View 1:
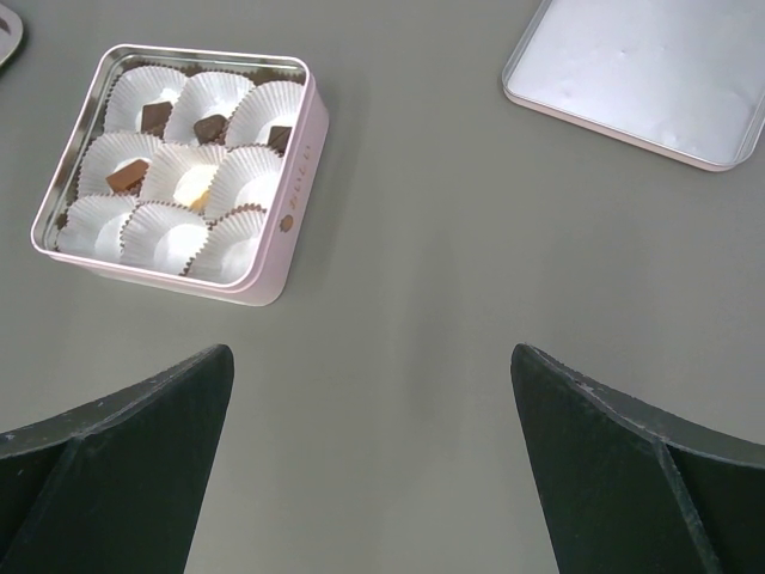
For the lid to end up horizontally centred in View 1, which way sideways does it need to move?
Left
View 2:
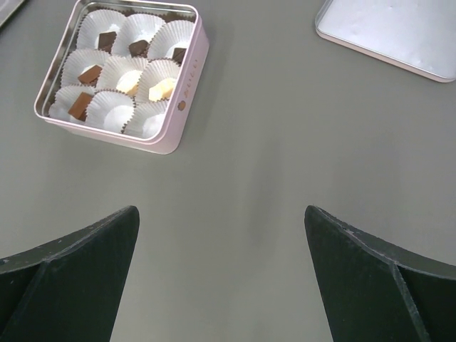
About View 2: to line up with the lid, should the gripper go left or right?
Right
